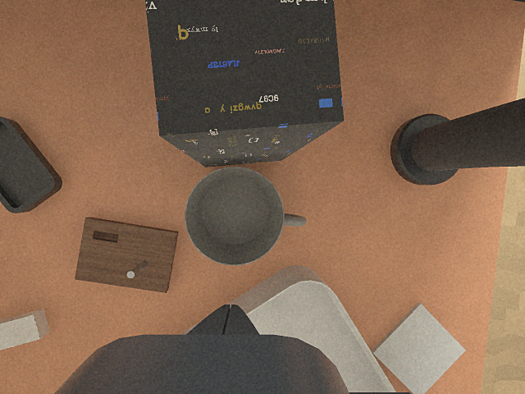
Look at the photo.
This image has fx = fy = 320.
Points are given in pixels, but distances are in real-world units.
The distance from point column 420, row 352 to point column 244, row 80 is 42.8cm.
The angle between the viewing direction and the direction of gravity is 5°.
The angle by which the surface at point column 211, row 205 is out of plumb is 90°.
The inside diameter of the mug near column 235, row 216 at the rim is 9.7cm.
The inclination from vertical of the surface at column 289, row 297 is 90°.
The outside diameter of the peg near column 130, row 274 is 0.8cm.
